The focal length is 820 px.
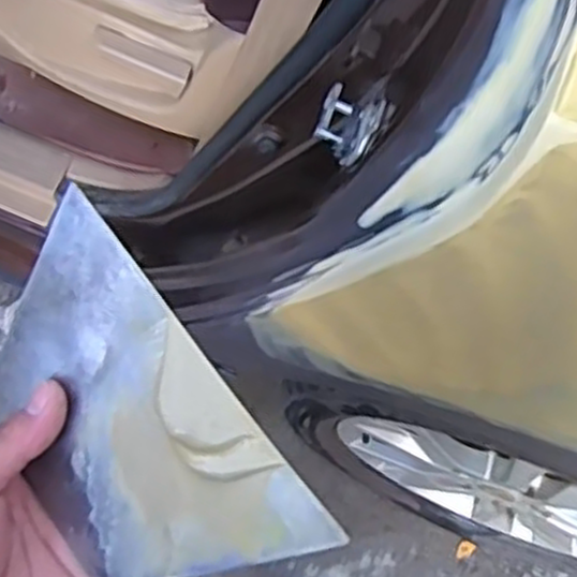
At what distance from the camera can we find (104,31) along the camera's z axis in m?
0.91

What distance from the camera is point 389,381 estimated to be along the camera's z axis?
72.9cm

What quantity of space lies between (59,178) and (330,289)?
57.9 cm

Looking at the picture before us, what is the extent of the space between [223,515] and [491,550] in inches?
43.98

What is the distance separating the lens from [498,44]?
1.477ft

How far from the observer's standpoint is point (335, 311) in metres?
0.67

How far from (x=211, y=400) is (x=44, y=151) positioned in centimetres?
86.0

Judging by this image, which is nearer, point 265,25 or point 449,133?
point 449,133

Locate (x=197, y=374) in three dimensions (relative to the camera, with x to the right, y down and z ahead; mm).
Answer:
(-37, 35, 334)

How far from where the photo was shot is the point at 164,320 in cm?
34.2

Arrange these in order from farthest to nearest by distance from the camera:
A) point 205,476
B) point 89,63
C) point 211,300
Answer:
point 89,63
point 211,300
point 205,476

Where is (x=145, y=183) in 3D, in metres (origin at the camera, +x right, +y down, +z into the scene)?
(-0.193, -0.141, 1.082)

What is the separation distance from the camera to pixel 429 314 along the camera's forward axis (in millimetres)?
607

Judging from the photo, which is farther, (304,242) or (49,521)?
(304,242)

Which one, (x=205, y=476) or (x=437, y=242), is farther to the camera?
(x=437, y=242)

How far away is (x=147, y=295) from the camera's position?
34.2 cm

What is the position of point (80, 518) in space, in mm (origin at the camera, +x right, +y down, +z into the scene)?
(-92, 101, 363)

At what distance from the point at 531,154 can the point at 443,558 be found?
1058mm

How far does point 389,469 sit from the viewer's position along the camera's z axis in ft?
4.10

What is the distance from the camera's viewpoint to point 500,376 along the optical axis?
2.092 feet

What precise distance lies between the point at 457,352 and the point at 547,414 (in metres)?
0.09

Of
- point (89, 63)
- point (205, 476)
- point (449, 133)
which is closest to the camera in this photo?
point (205, 476)

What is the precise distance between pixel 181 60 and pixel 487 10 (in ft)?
1.79
